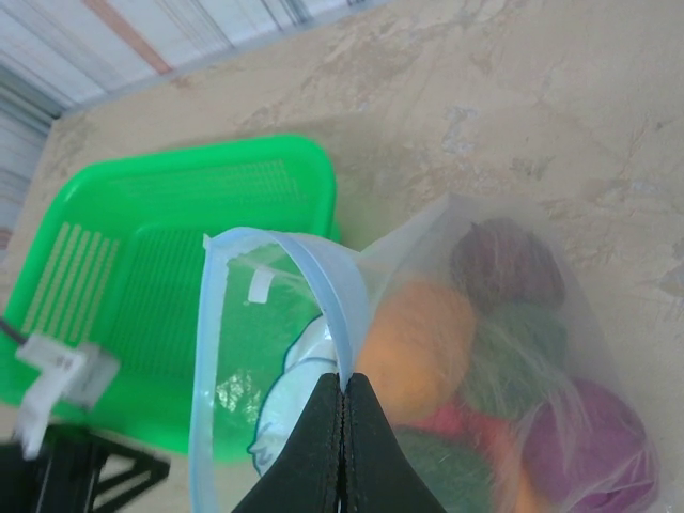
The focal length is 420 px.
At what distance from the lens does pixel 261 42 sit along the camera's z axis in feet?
2.025

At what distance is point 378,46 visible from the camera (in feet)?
1.639

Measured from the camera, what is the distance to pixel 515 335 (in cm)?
29.5

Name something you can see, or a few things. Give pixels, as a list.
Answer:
- zip-top bag (413, 251)
- food (417, 337)
- light-blue zipper (324, 286)
- smoother pale blue plastic zipper (310, 267)

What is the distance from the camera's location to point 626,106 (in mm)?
353

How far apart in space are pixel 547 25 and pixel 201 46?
498 millimetres

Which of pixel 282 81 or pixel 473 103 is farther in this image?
pixel 282 81

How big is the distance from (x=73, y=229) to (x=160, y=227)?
3.80 inches

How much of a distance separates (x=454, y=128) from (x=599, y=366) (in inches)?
9.68

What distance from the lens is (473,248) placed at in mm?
328

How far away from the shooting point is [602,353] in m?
0.297

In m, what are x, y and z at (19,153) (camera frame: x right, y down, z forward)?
(-0.592, -0.186, 0.772)

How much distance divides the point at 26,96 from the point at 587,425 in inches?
38.37

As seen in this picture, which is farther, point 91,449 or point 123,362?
point 123,362

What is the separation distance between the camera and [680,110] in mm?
334

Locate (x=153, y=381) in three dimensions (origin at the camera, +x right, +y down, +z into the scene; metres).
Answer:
(-0.200, 0.137, 0.450)

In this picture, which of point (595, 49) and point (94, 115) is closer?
point (595, 49)

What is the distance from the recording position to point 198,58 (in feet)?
2.212
